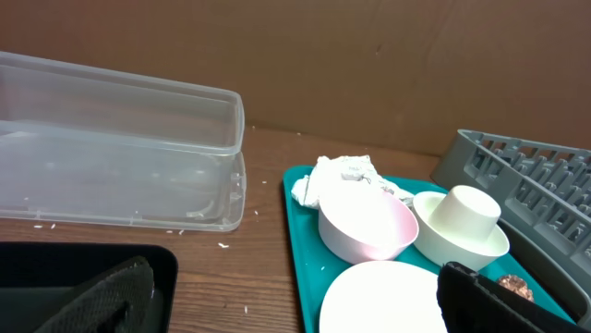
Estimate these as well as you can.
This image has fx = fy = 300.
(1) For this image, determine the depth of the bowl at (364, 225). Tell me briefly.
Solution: 375 millimetres or so.
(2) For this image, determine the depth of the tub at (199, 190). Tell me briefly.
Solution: 349 millimetres or so.
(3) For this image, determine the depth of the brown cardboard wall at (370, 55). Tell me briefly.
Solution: 552 millimetres or so.
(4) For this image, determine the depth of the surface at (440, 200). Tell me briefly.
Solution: 411 millimetres or so.
